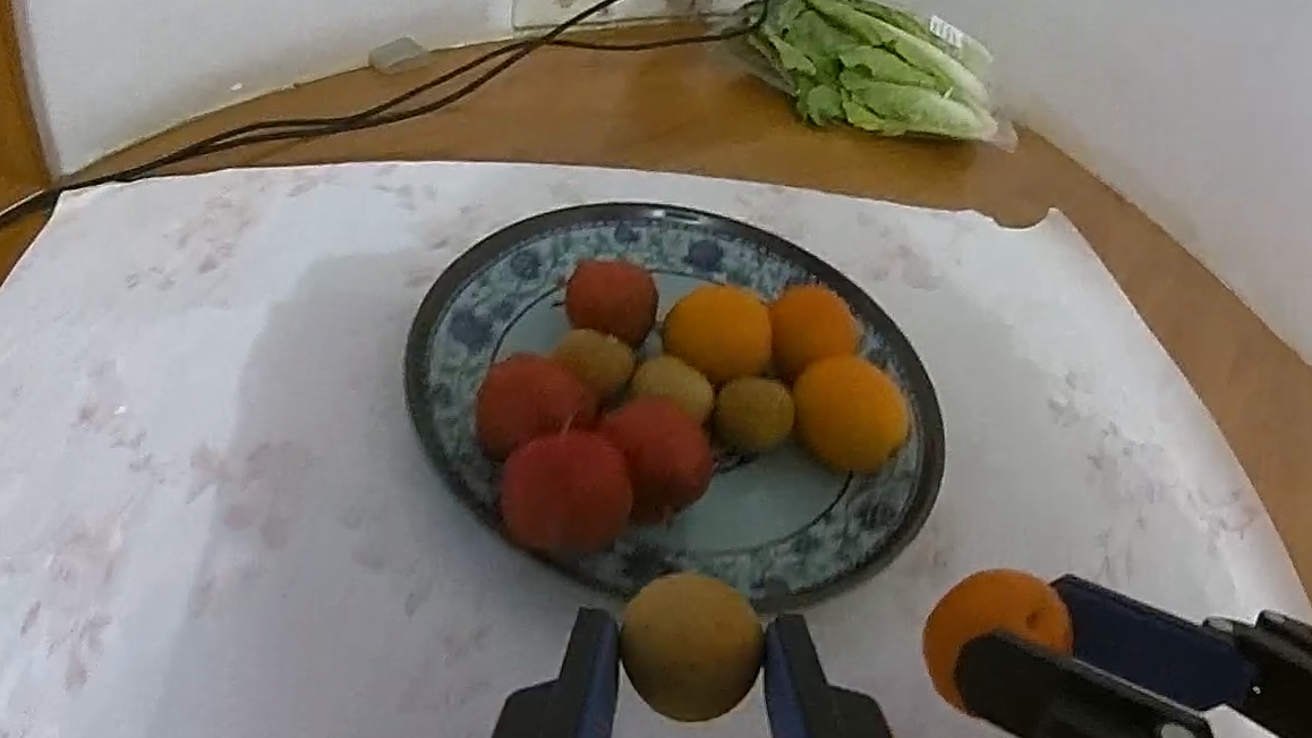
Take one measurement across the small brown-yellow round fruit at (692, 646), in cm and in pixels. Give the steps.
Physical size ≈ 2.6 cm
Endpoints: (692, 574), (692, 721)
Apparent size = 721 - 574 = 147 px
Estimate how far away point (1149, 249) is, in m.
0.465
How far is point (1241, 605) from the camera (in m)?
0.227
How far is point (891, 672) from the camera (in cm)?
18.6
